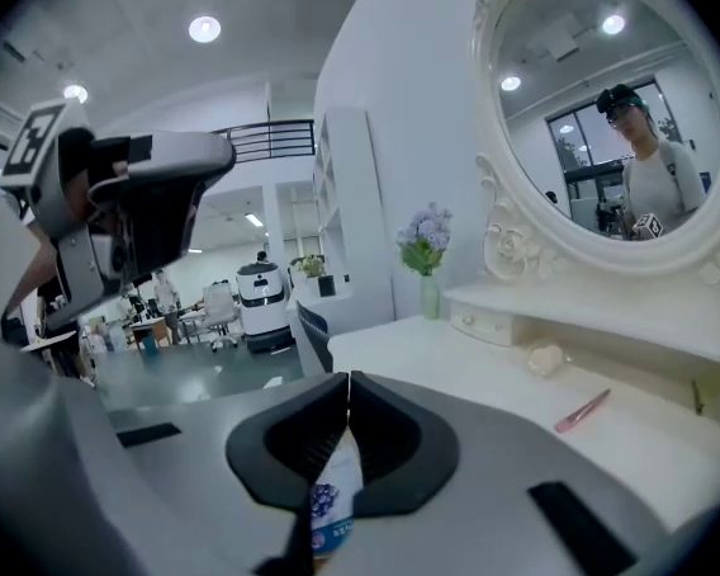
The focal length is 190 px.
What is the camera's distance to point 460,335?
416 millimetres

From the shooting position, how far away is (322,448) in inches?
3.18

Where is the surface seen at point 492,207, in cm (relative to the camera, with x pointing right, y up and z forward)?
(32.5, 19.3, 39.2)

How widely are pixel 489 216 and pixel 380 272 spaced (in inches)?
27.49

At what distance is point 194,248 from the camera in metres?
3.559

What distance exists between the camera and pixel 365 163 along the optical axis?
3.172ft

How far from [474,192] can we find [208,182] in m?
0.577

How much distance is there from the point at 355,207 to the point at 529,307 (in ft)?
3.012

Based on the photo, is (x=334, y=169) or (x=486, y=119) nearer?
(x=486, y=119)

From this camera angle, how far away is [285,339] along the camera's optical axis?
2260mm

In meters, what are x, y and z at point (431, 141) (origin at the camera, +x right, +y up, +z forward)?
(0.252, 0.504, 0.539)

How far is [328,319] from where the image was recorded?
1.044 m

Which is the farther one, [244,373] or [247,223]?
[247,223]

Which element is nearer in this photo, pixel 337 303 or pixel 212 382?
pixel 337 303

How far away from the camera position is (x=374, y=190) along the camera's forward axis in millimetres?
1000

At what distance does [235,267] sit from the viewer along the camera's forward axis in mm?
3922

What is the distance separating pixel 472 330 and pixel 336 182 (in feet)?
3.102
